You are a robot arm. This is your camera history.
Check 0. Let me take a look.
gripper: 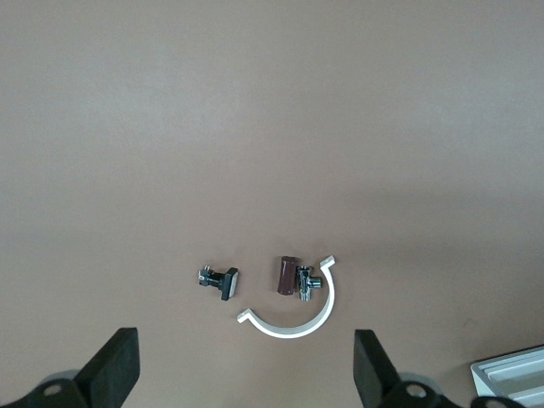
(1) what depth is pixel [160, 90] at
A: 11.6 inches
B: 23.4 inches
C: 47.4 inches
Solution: B
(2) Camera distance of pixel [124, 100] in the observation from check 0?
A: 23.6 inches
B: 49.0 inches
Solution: A
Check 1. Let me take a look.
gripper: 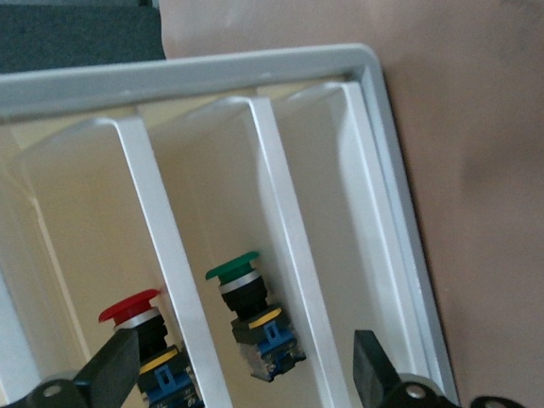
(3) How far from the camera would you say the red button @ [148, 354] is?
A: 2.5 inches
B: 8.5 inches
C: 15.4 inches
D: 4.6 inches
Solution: B
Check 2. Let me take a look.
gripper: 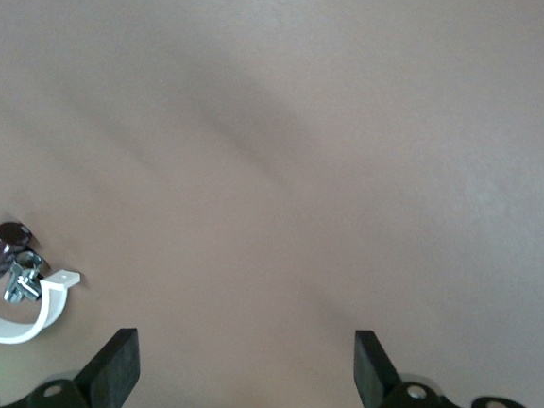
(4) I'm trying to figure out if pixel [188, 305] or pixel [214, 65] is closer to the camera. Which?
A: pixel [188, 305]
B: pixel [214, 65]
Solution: B
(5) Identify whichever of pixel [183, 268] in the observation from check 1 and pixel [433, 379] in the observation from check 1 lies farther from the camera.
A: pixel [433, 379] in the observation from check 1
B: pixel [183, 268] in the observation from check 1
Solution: A
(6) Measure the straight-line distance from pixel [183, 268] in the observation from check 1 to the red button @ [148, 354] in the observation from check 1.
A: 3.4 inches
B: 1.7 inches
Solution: A
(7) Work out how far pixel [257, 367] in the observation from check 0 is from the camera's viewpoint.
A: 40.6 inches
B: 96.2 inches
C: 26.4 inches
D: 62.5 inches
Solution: C
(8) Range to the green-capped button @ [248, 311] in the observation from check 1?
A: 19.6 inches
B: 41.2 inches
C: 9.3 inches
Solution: C
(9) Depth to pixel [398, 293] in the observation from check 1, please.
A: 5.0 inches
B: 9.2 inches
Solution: B
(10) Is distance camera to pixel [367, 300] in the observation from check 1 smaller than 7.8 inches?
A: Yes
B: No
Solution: B
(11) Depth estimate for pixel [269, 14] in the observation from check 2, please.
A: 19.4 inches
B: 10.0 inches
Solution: B
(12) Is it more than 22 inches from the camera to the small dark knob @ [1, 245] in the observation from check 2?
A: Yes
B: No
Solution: B
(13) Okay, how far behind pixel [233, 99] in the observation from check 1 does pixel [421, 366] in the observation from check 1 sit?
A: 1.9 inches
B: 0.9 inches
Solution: A
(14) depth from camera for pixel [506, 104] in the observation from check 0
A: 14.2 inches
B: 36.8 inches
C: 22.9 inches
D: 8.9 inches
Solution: C
